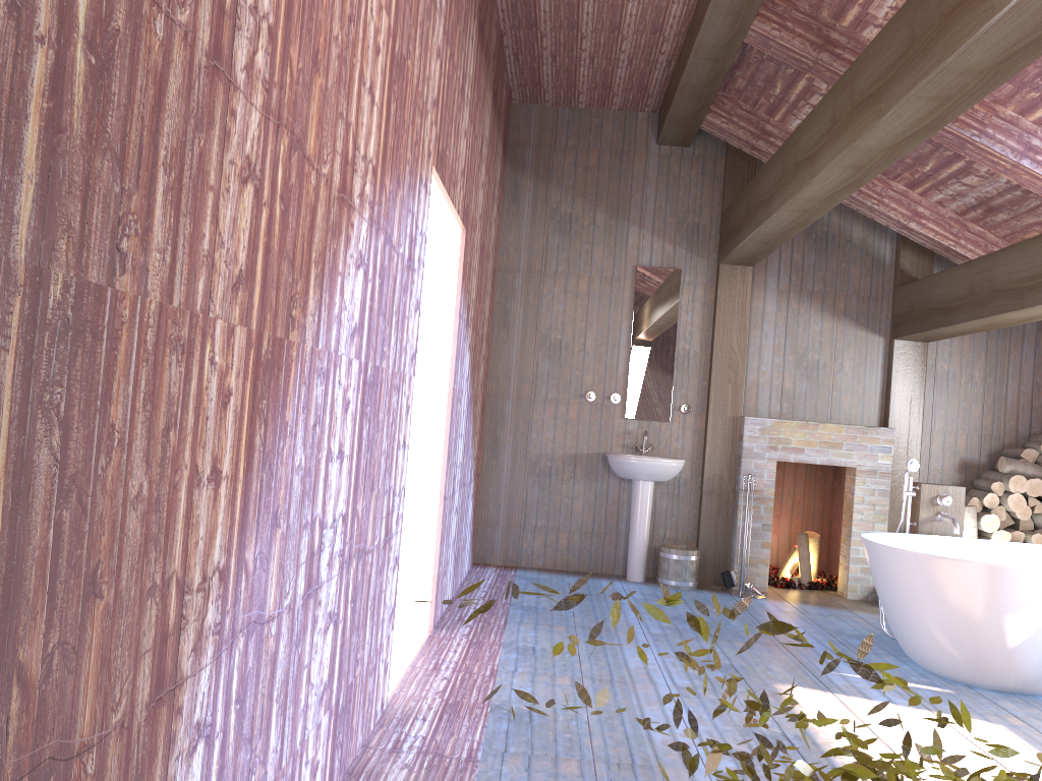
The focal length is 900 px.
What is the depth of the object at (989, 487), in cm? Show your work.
Endpoints: (974, 480), (1004, 491)
Real size ≈ 23.4 cm
Size in pixels = √((1004 - 974)² + (491 - 480)²) = 32 px
Depth = focal length · real size / size in pixels = 900 · 23.4 / 32 = 658.1 cm
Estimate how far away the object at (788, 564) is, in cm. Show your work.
Endpoints: (797, 548), (779, 578)
Real size ≈ 28.5 cm
Size in pixels = √((797 - 779)² + (578 - 548)²) = 35 px
Depth = focal length · real size / size in pixels = 900 · 28.5 / 35 = 732.9 cm
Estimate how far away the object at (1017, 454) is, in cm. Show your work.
Endpoints: (1003, 449), (1037, 457)
Real size ≈ 26.7 cm
Size in pixels = √((1037 - 1003)² + (457 - 449)²) = 35 px
Depth = focal length · real size / size in pixels = 900 · 26.7 / 35 = 686.6 cm
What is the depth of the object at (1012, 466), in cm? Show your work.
Endpoints: (997, 463), (1027, 468)
Real size ≈ 23.3 cm
Size in pixels = √((1027 - 997)² + (468 - 463)²) = 30 px
Depth = focal length · real size / size in pixels = 900 · 23.3 / 30 = 699.0 cm
